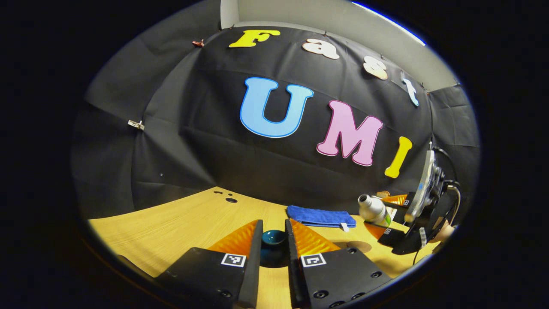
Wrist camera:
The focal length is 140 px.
1. farther from camera: pixel <270, 164> or the wooden table at <180, 227>? Tell me briefly.
Pixel <270, 164> lies farther out.
2. Locate the folded blue cloth and estimate the distance from the camera (centimetres).
<321, 216>, 53.1 cm
3. As seen in the photo, which lies farther from the camera: pixel <210, 205> or pixel <257, 128>? Tell me briefly.
Pixel <257, 128> is farther.
